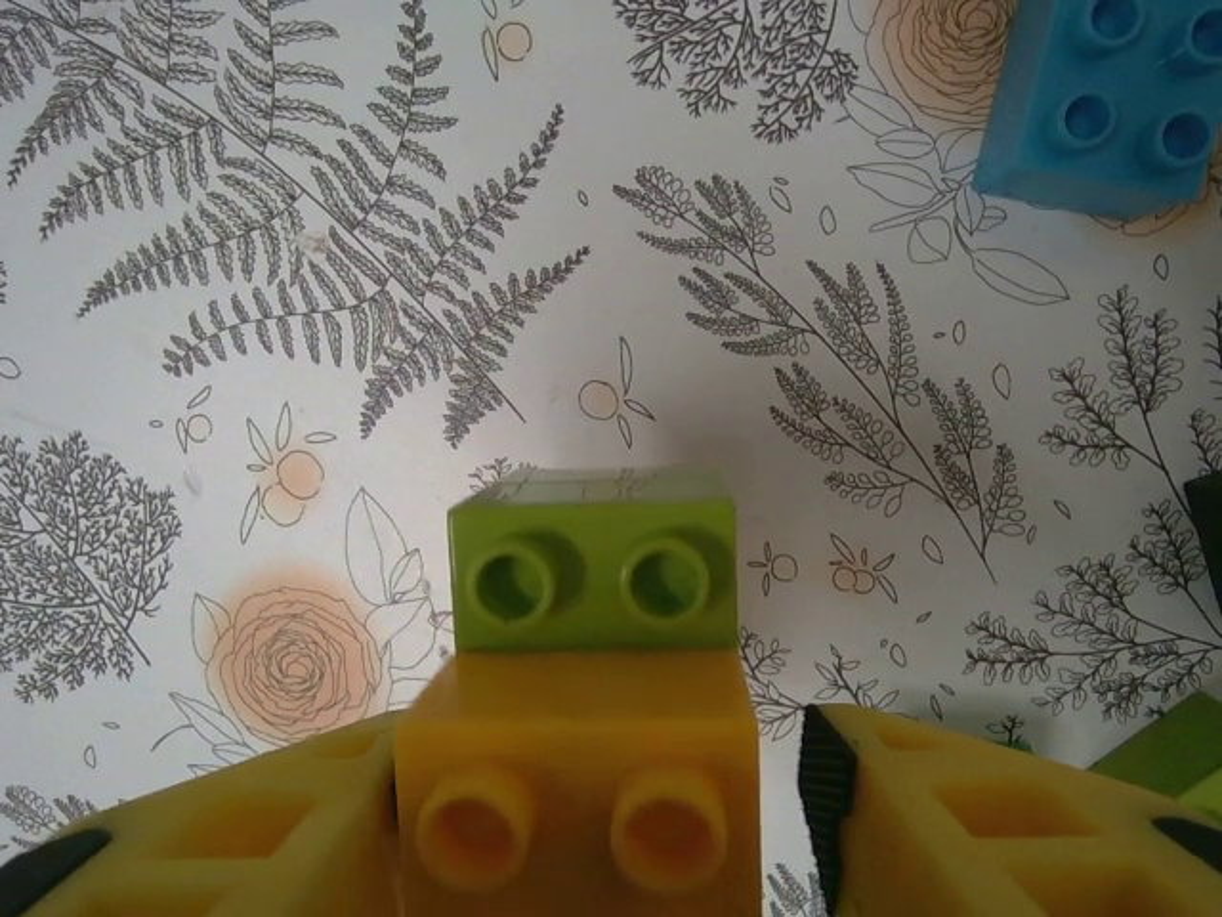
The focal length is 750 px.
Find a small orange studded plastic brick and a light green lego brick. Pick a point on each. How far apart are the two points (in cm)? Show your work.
Small orange studded plastic brick: pixel (569, 784), depth: about 7.4 cm
Light green lego brick: pixel (566, 558), depth: about 8.6 cm
Offset in the image plane: about 2.1 cm
Depth offset = 8.6 - 7.4 = 1.2 cm
Straight-line distance = sqrt(offset in the image plane^2 + depth offset^2) = sqrt(2.1^2 + 1.2^2) = 2.4 cm
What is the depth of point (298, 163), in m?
0.15
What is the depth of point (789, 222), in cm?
14.9
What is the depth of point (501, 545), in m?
0.08
